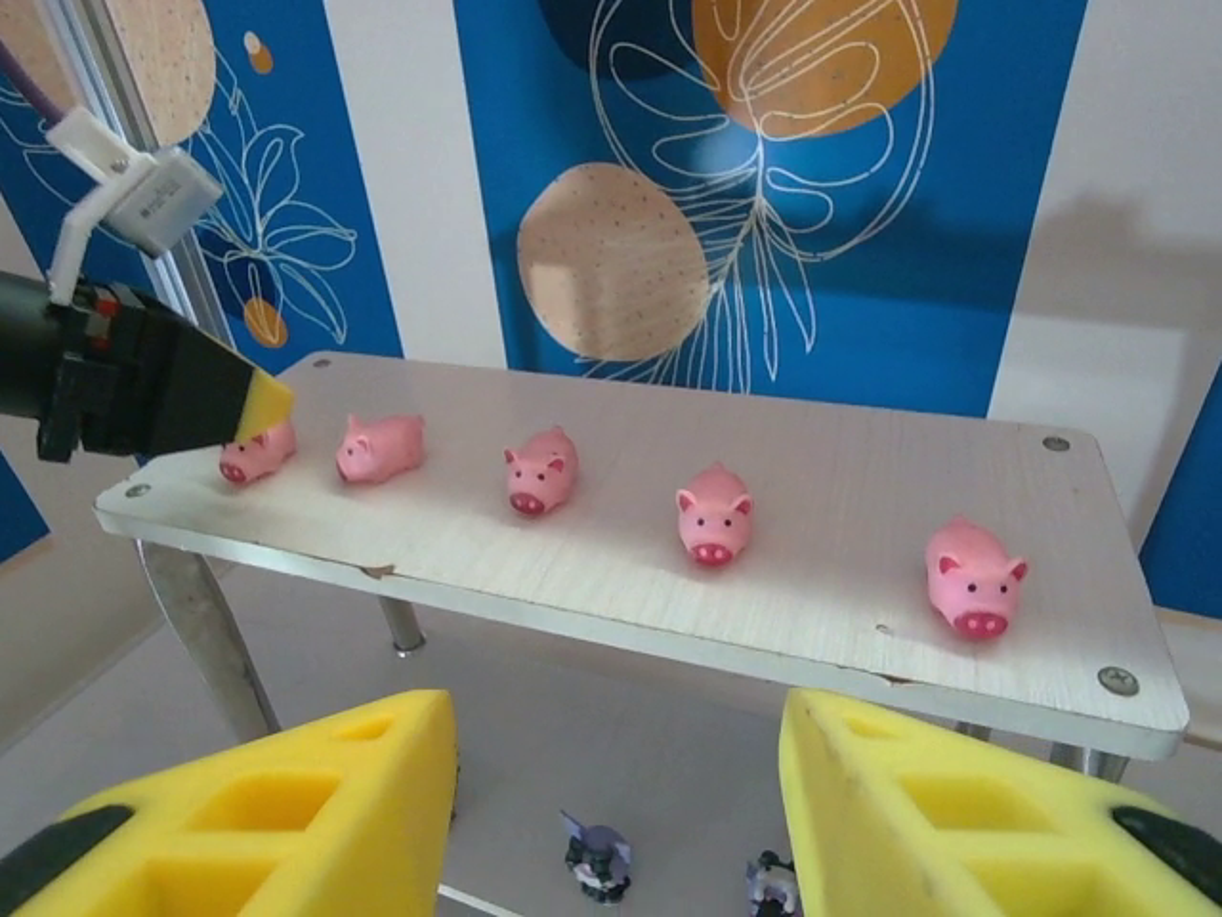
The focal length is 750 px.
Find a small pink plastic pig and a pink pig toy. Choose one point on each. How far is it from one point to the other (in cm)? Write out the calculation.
Small pink plastic pig: pixel (974, 572), depth ≈ 27.3 cm
Pink pig toy: pixel (541, 476), depth ≈ 35.6 cm
Difference across the image ≈ 16.9 cm
Depth difference = 35.6 - 27.3 = 8.3 cm
Distance = √(difference across the image² + depth difference²) = √(16.9² + 8.3²) = 18.8 cm
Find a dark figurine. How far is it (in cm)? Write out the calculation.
Pixel: (600, 854)
Edges: (565, 859), (628, 854)
Apparent size = √((628 - 565)² + (859 - 854)²) = 63 px
Real size ≈ 3.9 cm
Distance from the camera = focal length × real size / apparent size = 750 × 3.9 / 63 = 46.4 cm
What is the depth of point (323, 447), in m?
0.429
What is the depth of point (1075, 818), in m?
0.062
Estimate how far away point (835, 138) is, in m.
0.496
